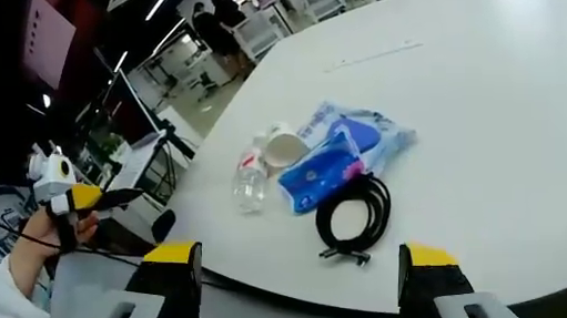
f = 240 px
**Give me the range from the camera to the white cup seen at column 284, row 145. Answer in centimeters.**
43.5 cm.

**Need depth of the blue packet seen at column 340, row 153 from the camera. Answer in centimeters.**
35.5 cm.

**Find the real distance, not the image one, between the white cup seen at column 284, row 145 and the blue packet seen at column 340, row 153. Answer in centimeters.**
12.0 cm.

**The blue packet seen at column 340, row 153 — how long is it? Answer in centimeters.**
13.8 cm.

